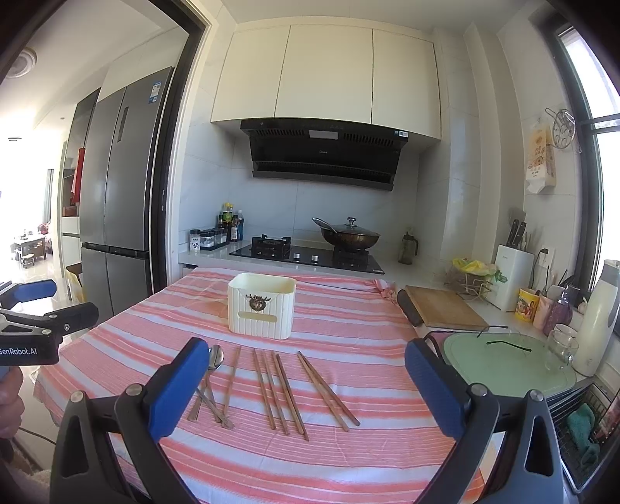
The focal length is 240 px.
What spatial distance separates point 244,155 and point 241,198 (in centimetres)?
31.0

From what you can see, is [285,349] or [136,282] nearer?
[285,349]

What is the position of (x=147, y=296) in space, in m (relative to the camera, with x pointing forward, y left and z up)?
(1.092, 0.866, -0.155)

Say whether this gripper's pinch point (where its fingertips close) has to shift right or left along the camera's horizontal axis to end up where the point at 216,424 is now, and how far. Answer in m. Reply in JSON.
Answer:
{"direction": "left", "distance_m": 0.140}

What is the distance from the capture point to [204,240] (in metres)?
1.17

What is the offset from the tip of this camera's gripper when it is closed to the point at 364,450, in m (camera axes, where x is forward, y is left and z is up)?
(0.141, -0.086, -0.235)

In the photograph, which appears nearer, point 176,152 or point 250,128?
point 176,152

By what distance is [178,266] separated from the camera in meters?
1.08

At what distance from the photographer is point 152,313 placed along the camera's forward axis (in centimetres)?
58.7

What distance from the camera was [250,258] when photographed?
3.702 feet

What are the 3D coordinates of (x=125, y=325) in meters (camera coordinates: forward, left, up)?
(0.494, 0.486, -0.155)

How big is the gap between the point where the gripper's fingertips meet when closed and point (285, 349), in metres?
0.43

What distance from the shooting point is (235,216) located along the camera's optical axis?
4.866ft

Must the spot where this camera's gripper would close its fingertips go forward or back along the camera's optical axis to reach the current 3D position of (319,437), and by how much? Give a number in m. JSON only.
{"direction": "forward", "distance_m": 0.168}

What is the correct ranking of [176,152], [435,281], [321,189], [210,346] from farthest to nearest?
[321,189], [435,281], [176,152], [210,346]

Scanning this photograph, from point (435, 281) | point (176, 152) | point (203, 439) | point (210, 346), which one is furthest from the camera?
point (435, 281)

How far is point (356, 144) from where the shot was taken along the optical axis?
1193 mm

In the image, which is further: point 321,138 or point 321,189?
point 321,189

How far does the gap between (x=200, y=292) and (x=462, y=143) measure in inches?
52.24

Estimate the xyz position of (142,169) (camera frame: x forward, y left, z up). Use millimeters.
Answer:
(938, 843, 507)

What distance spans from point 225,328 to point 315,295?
39.2cm

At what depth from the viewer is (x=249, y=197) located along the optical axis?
60.93 inches

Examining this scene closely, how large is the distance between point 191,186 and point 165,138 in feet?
0.99

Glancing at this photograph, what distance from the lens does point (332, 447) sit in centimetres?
27.9

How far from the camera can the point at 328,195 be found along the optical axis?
1.49m

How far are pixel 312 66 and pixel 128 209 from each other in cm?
127.2

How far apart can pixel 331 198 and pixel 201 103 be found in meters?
0.99
